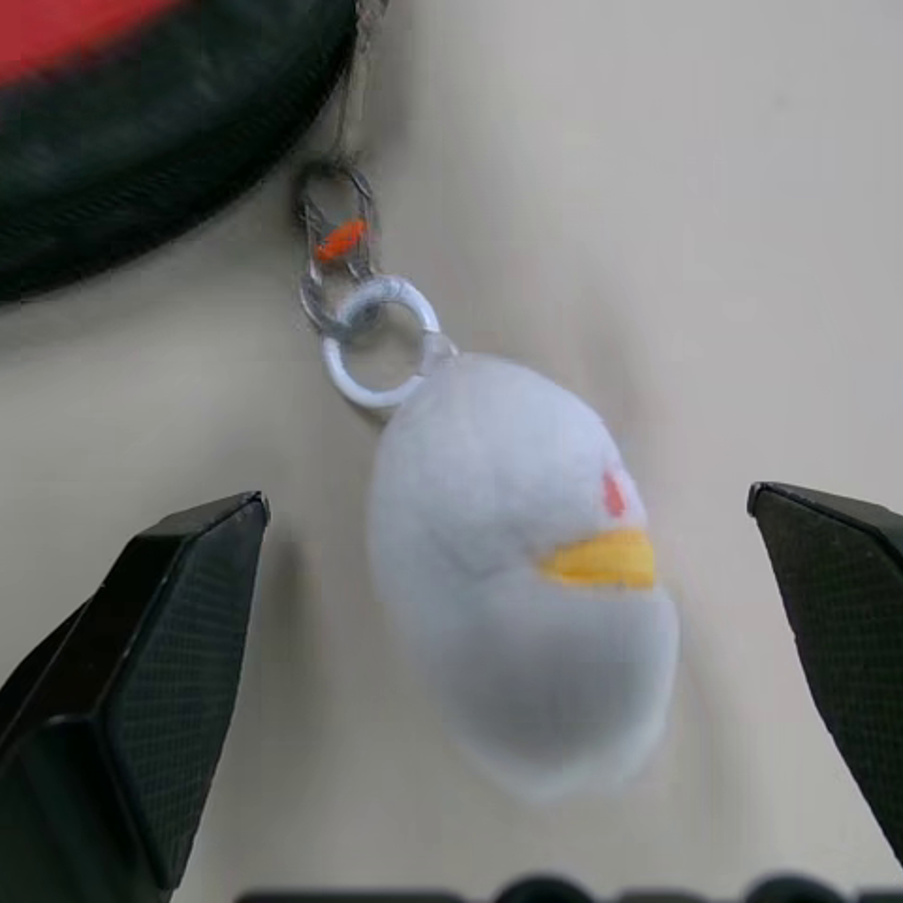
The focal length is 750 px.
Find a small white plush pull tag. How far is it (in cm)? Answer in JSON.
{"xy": [537, 621], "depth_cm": 9.3}
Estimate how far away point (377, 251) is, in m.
0.126
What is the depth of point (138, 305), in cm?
11.4
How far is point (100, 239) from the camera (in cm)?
10.6
